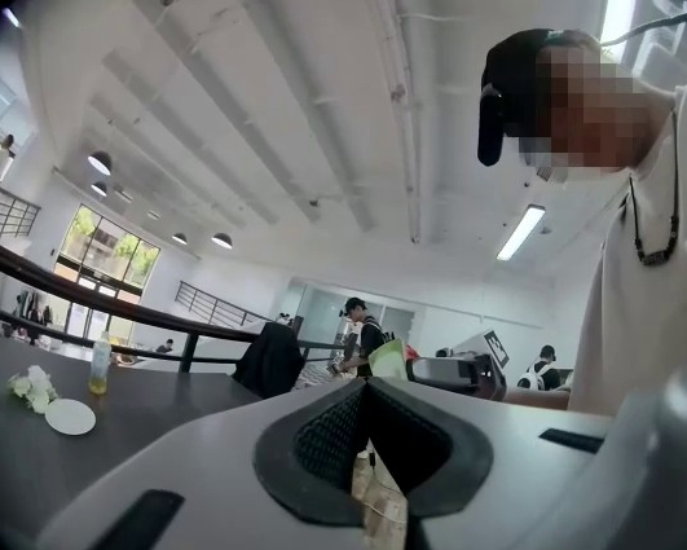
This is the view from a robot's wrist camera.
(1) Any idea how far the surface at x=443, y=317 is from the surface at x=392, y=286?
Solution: ~113.9 centimetres
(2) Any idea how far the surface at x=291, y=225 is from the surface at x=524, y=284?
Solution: ~557.2 centimetres
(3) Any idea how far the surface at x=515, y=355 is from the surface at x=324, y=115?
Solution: ~470.5 centimetres
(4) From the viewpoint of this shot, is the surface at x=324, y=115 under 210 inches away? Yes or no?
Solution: Yes.
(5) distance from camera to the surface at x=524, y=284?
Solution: Estimated at 274.5 centimetres.
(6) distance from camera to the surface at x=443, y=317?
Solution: Approximately 319.8 centimetres.
